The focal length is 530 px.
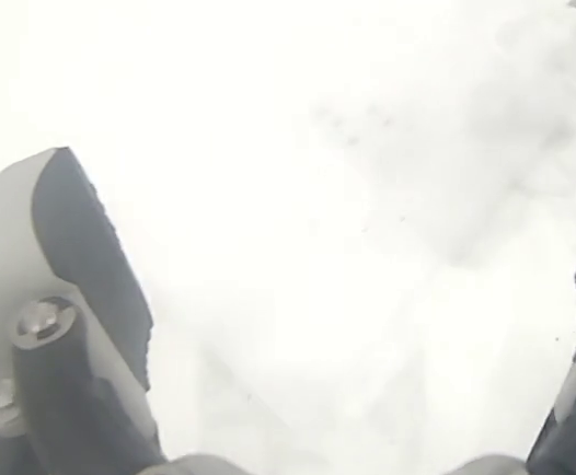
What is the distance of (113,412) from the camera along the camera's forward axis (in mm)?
76

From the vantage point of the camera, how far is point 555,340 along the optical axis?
0.33 m

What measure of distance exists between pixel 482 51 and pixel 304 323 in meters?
0.25

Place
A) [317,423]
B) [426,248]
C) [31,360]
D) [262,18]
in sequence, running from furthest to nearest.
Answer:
[262,18], [426,248], [317,423], [31,360]

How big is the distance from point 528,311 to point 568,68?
0.21m

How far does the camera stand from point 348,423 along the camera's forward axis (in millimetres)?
305

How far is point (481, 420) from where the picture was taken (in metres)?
0.31

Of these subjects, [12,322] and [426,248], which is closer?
[12,322]

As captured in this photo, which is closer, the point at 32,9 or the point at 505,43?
the point at 32,9

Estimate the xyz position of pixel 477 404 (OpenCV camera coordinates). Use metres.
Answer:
(0.113, 0.100, 0.314)

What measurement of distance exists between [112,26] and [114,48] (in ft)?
0.06

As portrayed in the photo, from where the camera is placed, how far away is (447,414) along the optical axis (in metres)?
0.31

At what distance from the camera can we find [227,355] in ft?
1.01

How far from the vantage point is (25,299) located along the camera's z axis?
0.09 m

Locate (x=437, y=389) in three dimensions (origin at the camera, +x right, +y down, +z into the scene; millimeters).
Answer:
(89, 90, 314)

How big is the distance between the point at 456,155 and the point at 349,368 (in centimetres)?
16.2

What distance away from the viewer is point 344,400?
30.8 cm

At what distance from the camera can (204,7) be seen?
14.58 inches

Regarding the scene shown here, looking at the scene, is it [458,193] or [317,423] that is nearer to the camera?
[317,423]

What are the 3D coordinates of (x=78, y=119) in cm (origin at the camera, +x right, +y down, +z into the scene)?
(-13.1, -7.4, 33.7)

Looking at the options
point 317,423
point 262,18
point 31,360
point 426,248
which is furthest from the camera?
point 262,18

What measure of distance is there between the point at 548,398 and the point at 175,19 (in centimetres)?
35.4

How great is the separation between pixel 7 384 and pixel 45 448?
0.053 feet
